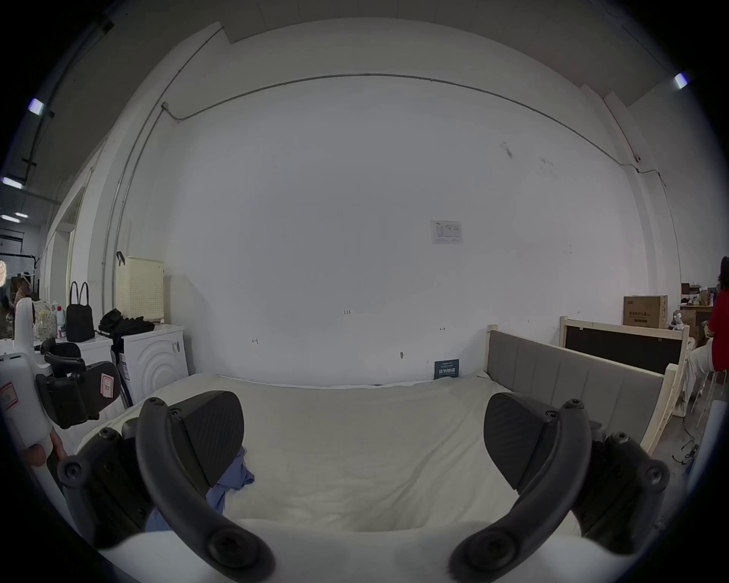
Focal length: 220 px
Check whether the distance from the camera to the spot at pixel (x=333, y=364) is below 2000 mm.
Yes.

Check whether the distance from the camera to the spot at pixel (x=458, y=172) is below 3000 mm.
Yes.

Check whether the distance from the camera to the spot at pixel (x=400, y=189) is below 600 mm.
No.

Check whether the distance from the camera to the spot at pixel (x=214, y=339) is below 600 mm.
No.

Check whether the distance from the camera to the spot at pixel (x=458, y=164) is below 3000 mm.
Yes.

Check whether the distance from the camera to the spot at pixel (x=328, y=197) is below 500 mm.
No.

